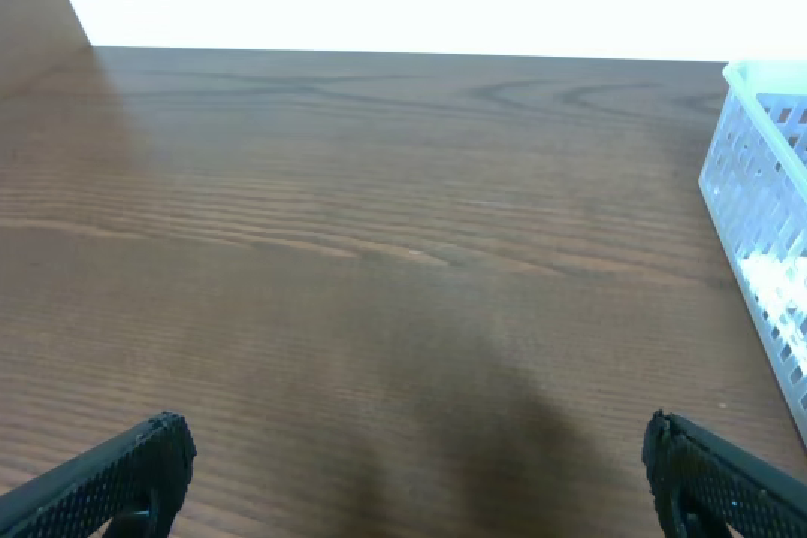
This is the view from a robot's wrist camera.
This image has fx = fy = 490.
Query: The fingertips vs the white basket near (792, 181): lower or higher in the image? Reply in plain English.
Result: The fingertips are lower in the image.
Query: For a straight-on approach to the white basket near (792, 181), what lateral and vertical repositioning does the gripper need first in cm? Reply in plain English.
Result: 18.4 cm to the right and 0.8 cm up should do it.
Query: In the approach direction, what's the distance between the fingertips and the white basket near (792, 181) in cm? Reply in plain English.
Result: 15.7 cm forward.
